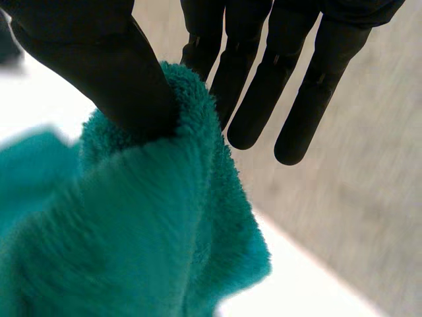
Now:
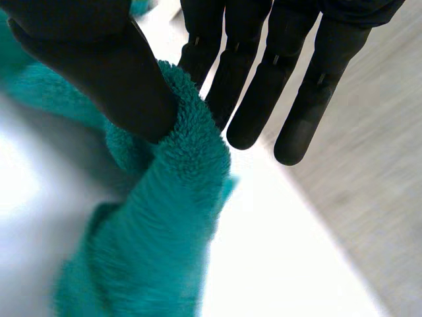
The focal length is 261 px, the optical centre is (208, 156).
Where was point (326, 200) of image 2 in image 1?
[260, 200]
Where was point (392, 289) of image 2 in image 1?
[336, 260]
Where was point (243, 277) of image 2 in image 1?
out of view
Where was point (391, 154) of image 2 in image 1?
hidden
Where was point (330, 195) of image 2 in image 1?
[262, 194]
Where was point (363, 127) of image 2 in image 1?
[270, 124]
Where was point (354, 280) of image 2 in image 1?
[304, 267]
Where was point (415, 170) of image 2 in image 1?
[321, 152]
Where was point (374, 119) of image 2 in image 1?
[276, 116]
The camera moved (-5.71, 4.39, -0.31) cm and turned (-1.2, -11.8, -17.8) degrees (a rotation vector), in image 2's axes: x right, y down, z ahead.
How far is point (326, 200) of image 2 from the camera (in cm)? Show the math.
Same point in image 1: (260, 200)
Lens distortion: small
Without the rotation = (260, 200) rotated by (1.2, 11.8, 17.8) degrees = (301, 220)
Parallax in x = 301 - 326 = -25 px
Pixels from centre = 301 - 208 = 93 px
Depth = (focal length · move right - pixels from centre · move ahead) / parallax = (261 · (-5.71) - 93 · (-0.31)) / (-25) = (-1490.31 - (-28.83)) / (-25) = -1461.48 / (-25) = 58.5 cm
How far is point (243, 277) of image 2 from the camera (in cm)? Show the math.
Same point in image 1: out of view, so can't triangulate
Depth ≈ 26.7 cm
